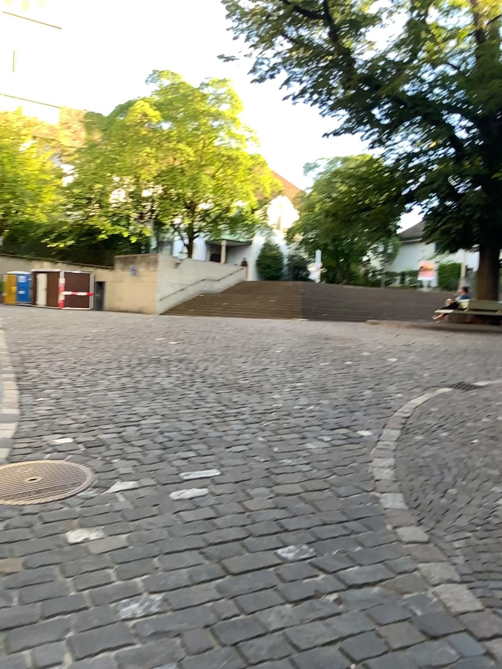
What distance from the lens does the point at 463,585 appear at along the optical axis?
2.48 metres

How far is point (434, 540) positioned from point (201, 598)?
1.31 meters

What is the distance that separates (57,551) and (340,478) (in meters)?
1.88

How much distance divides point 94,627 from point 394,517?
5.84 ft

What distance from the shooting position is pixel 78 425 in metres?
4.52

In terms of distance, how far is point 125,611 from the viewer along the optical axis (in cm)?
216

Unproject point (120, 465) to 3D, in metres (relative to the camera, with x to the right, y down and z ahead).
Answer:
(-0.86, 0.92, 3.70)

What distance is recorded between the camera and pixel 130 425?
4574mm

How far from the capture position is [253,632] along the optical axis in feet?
6.84

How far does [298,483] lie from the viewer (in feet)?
11.7

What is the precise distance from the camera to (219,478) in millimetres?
3559

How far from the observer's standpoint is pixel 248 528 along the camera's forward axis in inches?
115

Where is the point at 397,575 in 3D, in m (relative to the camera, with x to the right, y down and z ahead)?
(0.68, 1.14, 2.56)

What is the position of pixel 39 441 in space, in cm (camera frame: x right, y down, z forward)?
(-157, 85, 412)

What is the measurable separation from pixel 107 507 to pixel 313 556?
3.83 feet

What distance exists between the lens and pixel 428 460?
4.08 metres
